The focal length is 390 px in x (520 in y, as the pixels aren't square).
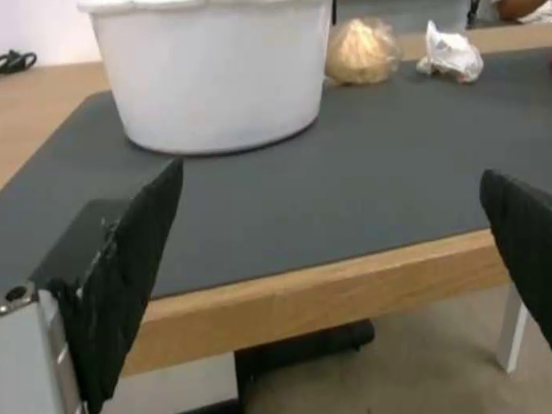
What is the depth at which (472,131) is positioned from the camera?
12.55 inches

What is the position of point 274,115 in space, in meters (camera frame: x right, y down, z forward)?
(0.000, -0.055, 0.308)

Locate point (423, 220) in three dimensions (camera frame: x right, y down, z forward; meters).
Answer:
(0.086, 0.006, 0.218)

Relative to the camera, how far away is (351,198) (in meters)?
0.244

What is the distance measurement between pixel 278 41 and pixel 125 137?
0.165 meters

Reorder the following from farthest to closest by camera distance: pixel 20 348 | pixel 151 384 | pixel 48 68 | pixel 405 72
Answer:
pixel 151 384 → pixel 48 68 → pixel 405 72 → pixel 20 348

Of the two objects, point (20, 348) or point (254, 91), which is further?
point (254, 91)

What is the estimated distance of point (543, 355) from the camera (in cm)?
117.9

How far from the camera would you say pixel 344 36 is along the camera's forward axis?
1.519 ft

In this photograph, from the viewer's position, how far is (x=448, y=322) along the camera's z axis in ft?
4.346

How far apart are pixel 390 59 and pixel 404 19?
2.927m

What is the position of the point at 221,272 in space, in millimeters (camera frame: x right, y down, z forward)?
(-26, 24, 196)

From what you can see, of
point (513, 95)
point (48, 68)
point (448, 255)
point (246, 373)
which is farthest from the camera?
point (246, 373)

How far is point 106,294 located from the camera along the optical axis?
0.089 metres

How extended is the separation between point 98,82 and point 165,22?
1.195ft

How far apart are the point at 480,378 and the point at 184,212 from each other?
3.886 ft

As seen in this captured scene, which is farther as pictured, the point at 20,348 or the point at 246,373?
the point at 246,373

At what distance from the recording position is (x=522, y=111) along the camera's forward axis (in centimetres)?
35.5

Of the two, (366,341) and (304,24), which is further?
(366,341)

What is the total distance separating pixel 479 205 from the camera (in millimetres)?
226

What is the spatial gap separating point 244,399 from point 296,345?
22.3 centimetres

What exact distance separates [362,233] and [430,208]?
48 millimetres

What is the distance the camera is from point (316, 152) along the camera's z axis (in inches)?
12.05
